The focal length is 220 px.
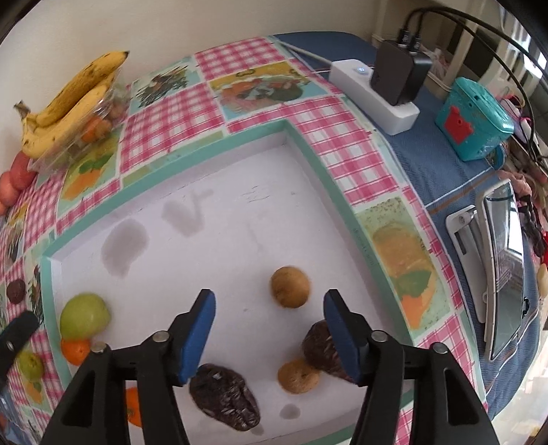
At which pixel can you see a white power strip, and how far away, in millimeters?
(373, 94), 192 millimeters

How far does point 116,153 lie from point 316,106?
234 mm

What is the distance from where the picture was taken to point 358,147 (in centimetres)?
19.0

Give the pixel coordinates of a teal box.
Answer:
[474,123]

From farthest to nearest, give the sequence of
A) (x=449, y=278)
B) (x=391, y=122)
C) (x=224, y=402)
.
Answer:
(x=391, y=122)
(x=449, y=278)
(x=224, y=402)

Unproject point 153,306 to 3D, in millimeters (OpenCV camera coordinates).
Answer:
(-95, 65, 146)

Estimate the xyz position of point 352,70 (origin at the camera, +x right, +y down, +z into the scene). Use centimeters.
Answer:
(9.6, -18.5, 20.9)

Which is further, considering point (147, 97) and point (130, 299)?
point (147, 97)

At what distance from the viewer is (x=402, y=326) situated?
4.45 inches

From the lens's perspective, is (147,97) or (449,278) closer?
(449,278)

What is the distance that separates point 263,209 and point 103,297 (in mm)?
167

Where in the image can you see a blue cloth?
(445, 177)

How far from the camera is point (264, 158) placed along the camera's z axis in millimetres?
187

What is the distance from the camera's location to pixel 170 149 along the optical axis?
0.196 meters

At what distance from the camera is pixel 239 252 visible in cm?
15.9

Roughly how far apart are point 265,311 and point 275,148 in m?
0.135

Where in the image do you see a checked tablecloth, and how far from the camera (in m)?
(168, 126), 0.210 m

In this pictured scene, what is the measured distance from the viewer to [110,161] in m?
0.202

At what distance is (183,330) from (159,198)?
0.141 metres

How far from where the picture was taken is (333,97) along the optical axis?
21.1cm

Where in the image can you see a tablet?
[503, 267]

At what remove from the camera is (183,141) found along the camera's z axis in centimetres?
19.8

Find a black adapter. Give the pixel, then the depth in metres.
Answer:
(395,74), 0.154 metres
